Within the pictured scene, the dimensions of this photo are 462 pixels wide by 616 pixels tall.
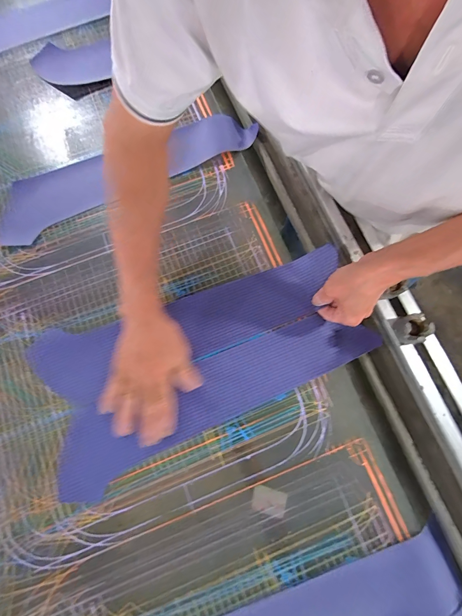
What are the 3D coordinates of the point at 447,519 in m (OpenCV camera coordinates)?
(0.269, 0.263, 0.363)

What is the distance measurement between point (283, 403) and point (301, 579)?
0.669ft

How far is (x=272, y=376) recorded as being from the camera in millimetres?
414

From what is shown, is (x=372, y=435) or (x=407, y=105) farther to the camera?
(x=372, y=435)

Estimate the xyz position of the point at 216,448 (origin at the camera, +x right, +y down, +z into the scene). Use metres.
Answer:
(-0.019, 0.187, 0.390)

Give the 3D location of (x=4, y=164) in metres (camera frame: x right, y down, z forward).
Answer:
(-0.376, -0.238, 0.486)

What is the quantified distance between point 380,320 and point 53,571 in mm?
528

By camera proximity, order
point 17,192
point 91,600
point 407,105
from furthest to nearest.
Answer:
1. point 17,192
2. point 91,600
3. point 407,105

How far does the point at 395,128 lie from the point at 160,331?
0.330 m

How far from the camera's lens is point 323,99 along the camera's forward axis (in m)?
0.238

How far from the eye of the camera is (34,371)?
41.6 cm

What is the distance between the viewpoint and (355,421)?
0.397m

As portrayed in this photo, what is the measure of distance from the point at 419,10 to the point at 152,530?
52.9 centimetres

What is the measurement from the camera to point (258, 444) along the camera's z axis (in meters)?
0.391

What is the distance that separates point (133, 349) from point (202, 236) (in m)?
0.200

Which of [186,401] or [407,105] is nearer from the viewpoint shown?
[407,105]

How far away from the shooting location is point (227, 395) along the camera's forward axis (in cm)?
40.6

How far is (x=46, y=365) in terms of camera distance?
0.417 meters

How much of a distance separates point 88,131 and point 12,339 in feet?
1.192

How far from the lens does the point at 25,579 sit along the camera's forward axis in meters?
0.358

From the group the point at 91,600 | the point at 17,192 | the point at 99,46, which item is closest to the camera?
the point at 91,600

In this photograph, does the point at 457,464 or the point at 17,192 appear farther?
the point at 17,192

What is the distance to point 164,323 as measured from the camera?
40.2 centimetres
